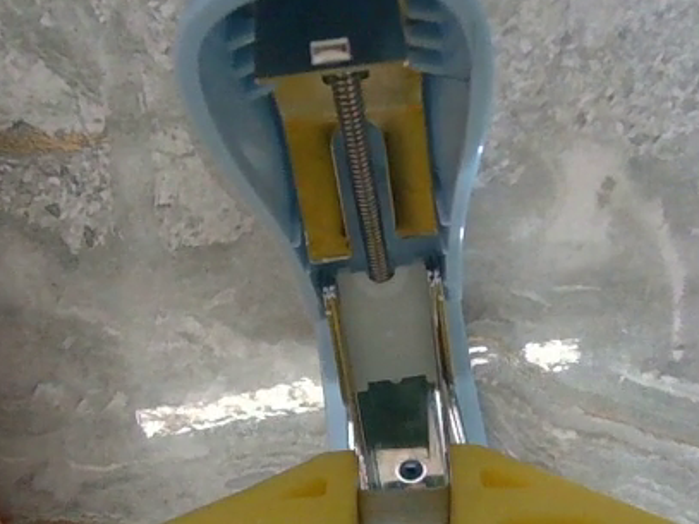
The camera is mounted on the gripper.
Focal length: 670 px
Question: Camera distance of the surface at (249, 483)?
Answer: around 0.128 m

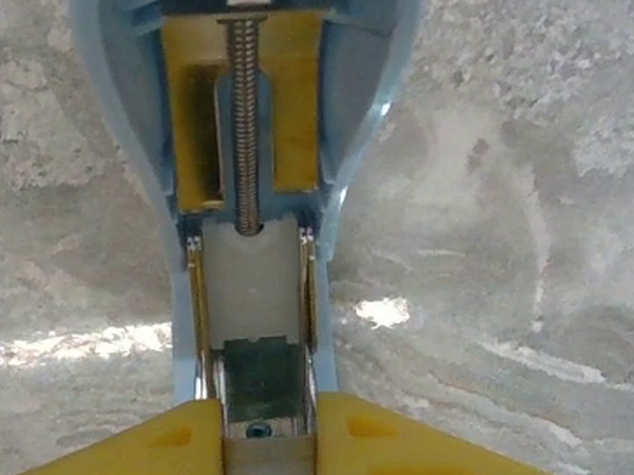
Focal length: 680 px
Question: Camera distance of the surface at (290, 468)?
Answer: around 0.091 m

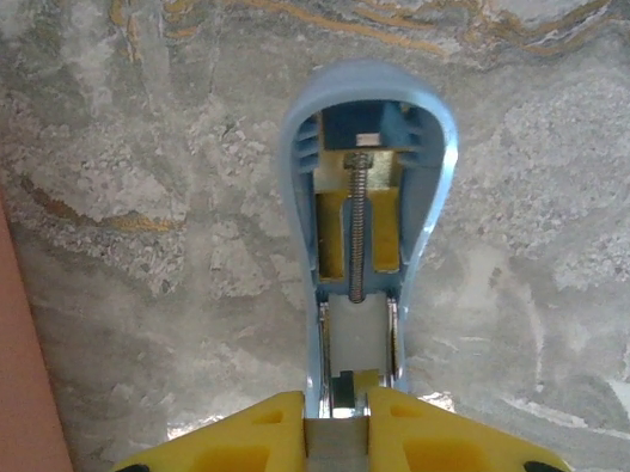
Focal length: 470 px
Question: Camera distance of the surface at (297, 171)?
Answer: around 0.077 m

